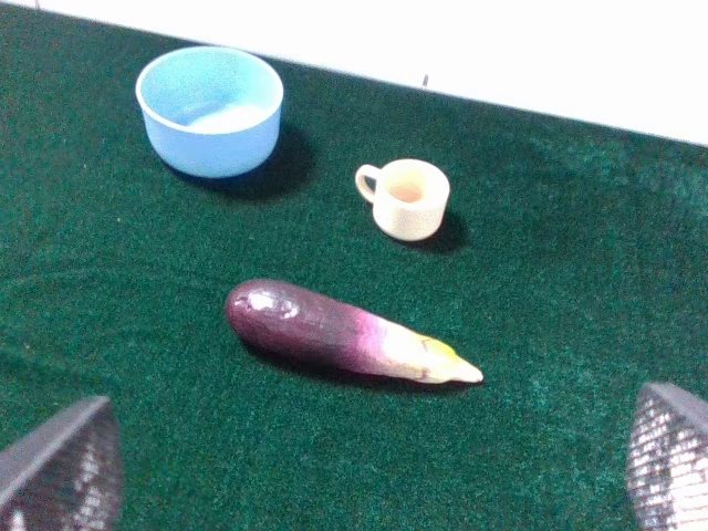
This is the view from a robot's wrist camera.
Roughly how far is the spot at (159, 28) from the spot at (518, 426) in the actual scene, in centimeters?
About 54.3 cm apart.

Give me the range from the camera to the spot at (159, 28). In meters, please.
That's 0.705 m.

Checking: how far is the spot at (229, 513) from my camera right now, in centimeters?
Maybe 37.7 cm.

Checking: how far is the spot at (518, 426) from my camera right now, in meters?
About 0.431 m.

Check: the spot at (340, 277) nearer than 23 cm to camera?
no

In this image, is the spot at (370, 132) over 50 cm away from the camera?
yes

